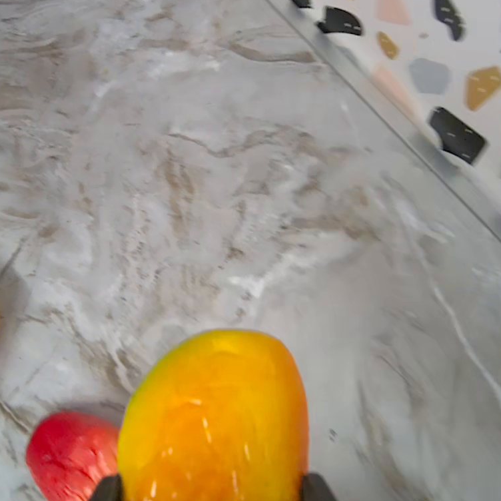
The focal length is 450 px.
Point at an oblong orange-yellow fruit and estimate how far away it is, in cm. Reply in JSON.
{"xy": [214, 434], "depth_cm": 8.5}
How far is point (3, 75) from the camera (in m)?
0.370
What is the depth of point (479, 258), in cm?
37.1
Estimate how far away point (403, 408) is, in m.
0.322
